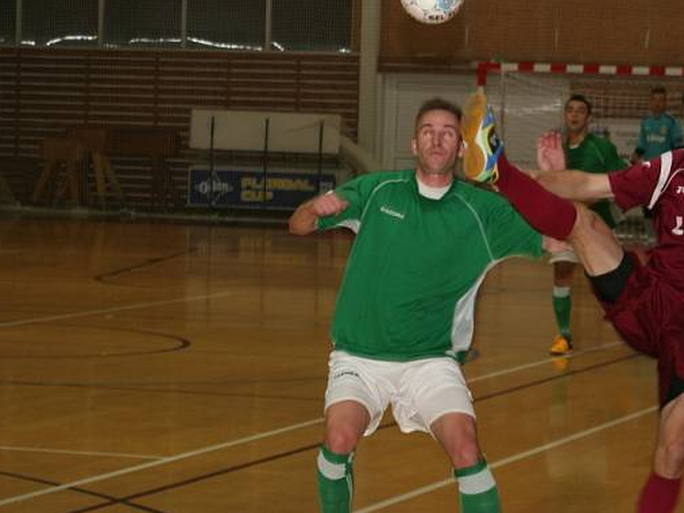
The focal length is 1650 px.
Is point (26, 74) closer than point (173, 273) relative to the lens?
No

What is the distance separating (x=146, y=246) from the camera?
21999 mm

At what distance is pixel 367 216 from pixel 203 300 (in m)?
10.1

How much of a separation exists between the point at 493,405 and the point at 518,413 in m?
0.31

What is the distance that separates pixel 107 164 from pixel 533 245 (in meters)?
23.9

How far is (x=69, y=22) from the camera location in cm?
2970

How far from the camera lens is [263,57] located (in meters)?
28.9

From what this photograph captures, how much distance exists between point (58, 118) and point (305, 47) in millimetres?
4759

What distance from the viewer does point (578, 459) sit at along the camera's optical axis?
8.03m

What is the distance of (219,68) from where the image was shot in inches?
1146

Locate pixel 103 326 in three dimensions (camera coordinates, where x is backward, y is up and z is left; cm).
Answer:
(-1322, -55, 190)

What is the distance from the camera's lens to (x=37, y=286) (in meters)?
16.3

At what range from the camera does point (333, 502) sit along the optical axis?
17.4ft

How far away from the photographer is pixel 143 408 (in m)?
9.41

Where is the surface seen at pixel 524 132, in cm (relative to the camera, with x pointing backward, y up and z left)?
(-2590, 194, -286)

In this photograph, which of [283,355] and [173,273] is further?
[173,273]

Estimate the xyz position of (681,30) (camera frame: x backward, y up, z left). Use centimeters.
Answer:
(-2647, 364, -548)

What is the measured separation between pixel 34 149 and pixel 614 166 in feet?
63.2

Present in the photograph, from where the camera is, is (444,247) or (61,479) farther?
(61,479)

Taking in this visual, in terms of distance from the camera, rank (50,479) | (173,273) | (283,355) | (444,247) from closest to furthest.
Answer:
1. (444,247)
2. (50,479)
3. (283,355)
4. (173,273)

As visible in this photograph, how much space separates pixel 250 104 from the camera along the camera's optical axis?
1142 inches

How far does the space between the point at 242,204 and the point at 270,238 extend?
3.52 metres

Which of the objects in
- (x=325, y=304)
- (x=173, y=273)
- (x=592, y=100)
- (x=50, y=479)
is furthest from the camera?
(x=592, y=100)
